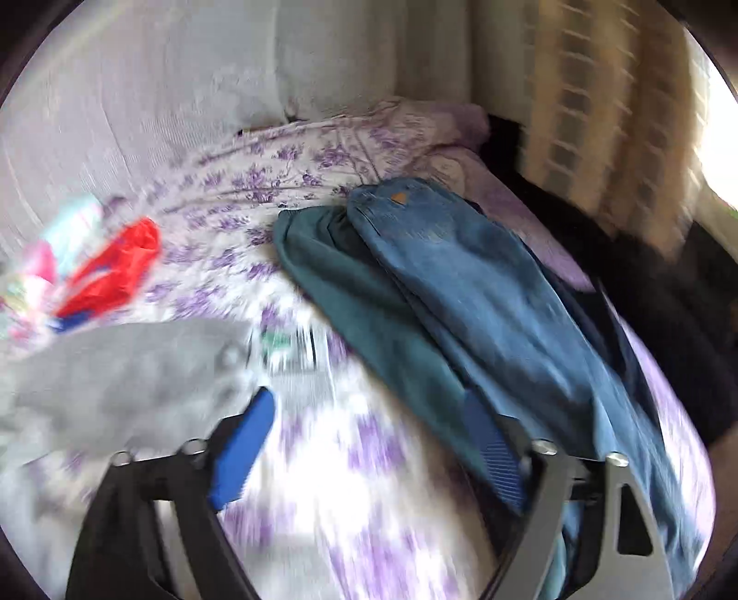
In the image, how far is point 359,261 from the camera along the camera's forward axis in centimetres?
29.0

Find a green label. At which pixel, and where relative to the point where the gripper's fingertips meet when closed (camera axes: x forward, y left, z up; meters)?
[277,342], offset (0.118, 0.086, 0.011)

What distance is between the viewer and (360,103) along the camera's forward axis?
0.486 m

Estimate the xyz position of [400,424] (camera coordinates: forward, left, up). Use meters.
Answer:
(0.185, -0.020, -0.076)

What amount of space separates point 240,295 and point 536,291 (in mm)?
311

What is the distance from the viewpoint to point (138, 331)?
0.259 m

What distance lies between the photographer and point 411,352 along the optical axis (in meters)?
0.209

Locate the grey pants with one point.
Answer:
(120, 379)

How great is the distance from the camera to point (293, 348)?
0.242m

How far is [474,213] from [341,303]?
205 millimetres

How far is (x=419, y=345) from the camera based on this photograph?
213mm

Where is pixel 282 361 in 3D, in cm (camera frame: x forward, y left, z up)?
(23.2, 7.5, -4.0)

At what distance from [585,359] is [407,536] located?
17.7cm

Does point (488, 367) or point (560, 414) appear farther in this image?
point (488, 367)

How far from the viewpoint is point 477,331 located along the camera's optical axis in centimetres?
20.1

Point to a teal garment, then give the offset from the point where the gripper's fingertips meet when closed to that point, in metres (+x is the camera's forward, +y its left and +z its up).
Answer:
(369,314), offset (0.126, 0.002, 0.036)

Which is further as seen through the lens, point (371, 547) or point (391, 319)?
point (391, 319)

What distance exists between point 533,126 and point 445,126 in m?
0.194

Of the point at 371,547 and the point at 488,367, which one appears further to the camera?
the point at 488,367

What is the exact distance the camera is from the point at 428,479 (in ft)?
0.513
